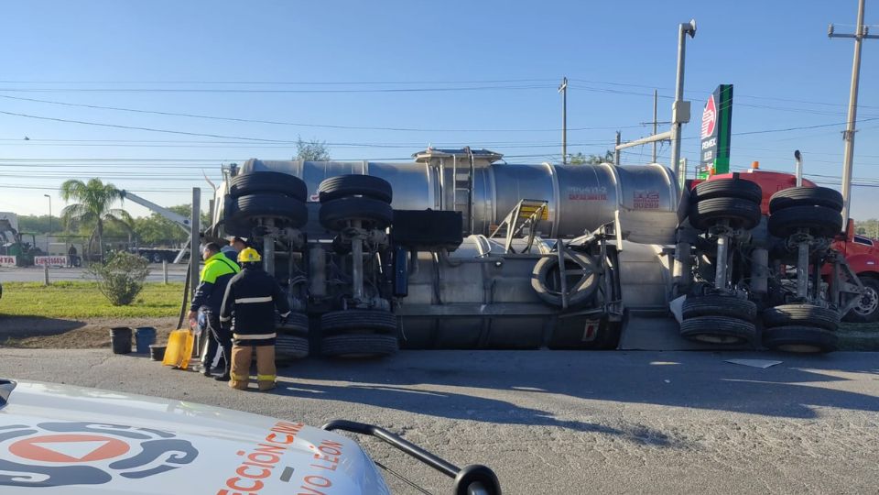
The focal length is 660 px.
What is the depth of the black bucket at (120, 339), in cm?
910.9
